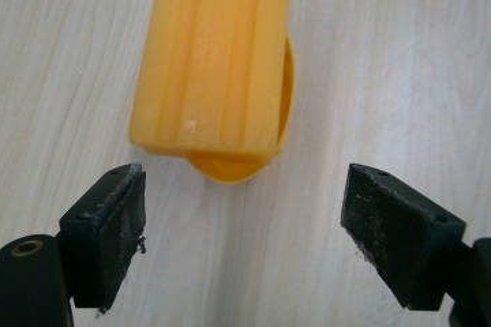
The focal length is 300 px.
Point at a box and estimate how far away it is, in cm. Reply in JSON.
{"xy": [216, 75], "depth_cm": 13.9}
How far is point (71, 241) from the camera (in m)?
0.066
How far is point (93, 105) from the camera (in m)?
0.248
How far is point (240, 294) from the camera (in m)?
0.196
